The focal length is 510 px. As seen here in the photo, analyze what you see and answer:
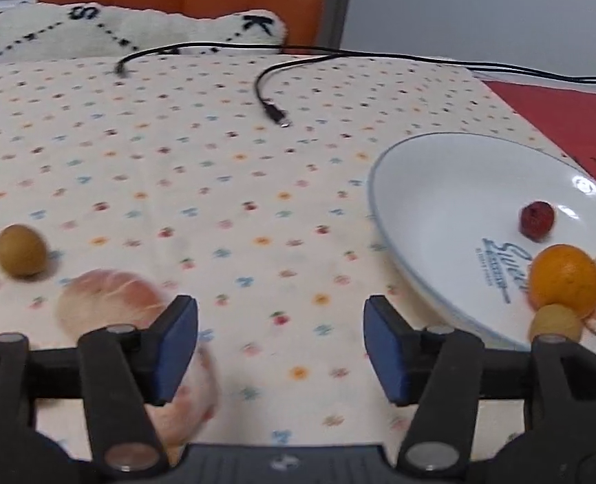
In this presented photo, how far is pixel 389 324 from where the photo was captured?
12.1 cm

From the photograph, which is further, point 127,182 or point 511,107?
point 511,107

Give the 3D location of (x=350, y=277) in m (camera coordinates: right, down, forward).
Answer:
(0.028, 0.019, 0.274)

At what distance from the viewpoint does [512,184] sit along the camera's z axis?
0.34 meters

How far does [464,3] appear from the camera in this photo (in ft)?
3.91

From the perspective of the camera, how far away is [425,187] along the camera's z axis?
319mm

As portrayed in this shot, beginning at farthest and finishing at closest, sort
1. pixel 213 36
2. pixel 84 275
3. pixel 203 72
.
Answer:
pixel 213 36
pixel 203 72
pixel 84 275

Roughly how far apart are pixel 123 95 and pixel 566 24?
947 millimetres

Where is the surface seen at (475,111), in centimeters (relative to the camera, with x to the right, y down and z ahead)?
(18.3, -13.0, 49.0)

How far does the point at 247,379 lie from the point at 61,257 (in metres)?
0.12

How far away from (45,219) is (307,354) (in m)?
0.16

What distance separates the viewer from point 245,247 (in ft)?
0.91

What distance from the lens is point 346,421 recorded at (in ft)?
0.67

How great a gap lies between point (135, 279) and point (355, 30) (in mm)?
1718

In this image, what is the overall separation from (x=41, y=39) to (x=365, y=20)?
126.8 centimetres

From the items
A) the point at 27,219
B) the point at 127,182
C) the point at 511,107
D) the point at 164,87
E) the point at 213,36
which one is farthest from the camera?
the point at 213,36

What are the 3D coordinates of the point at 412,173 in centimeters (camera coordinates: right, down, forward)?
(7.2, -4.2, 31.4)

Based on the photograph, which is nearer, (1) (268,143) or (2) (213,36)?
(1) (268,143)

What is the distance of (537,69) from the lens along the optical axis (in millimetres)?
1014

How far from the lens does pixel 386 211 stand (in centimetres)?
27.3

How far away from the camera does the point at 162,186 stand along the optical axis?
0.31 meters

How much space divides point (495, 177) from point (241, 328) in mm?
215

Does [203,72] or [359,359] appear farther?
[203,72]
